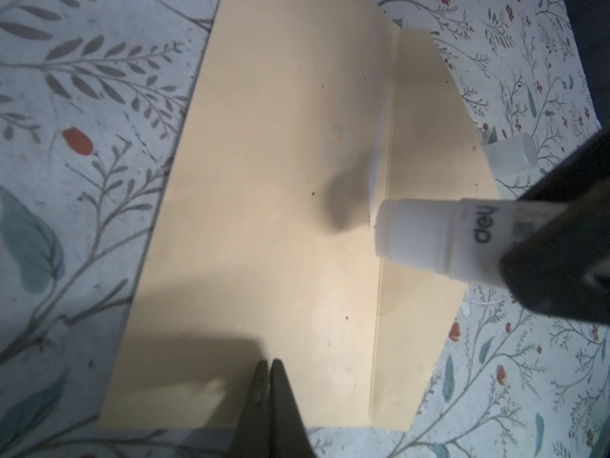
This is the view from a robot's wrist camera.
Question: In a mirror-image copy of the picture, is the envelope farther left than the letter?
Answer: no

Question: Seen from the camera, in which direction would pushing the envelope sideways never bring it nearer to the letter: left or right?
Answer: left

